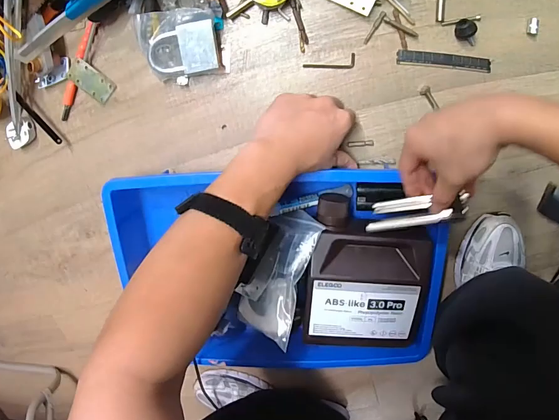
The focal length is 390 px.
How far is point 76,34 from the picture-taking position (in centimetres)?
47.0

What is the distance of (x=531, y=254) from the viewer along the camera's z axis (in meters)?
0.525

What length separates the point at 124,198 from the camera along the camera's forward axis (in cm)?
50.4

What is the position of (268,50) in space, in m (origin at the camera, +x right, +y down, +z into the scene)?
(-0.017, -0.205, 0.466)

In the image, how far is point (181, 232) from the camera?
0.307 m

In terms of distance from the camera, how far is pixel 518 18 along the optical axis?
0.407 meters

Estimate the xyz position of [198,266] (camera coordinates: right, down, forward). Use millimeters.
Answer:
(-62, 43, 289)

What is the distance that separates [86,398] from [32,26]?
48.5 centimetres

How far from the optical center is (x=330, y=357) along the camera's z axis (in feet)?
1.784

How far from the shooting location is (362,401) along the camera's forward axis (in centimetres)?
65.9

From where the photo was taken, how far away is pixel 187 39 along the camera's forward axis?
0.439 metres

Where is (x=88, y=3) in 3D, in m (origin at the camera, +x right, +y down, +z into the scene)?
(-0.240, -0.256, 0.385)

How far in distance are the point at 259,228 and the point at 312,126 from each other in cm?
12.2

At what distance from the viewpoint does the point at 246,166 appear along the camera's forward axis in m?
0.353
